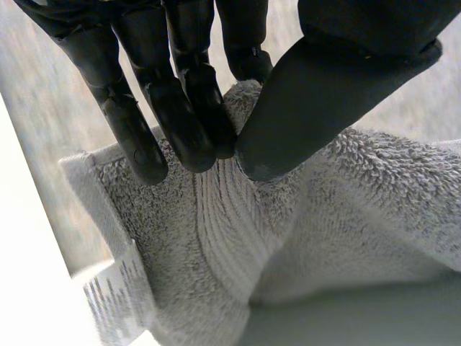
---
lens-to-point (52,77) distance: 64 cm
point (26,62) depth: 63 cm
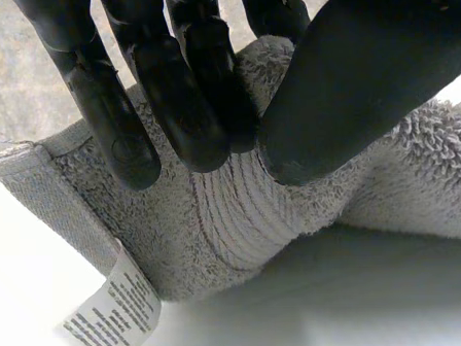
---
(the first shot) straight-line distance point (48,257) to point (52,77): 40 cm
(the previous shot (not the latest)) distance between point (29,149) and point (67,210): 16 cm
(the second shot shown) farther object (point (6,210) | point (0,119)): Point (0,119)
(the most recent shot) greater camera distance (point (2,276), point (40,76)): Point (40,76)
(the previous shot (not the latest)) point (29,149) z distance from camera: 65 cm
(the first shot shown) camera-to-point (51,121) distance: 65 cm
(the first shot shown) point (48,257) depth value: 61 cm
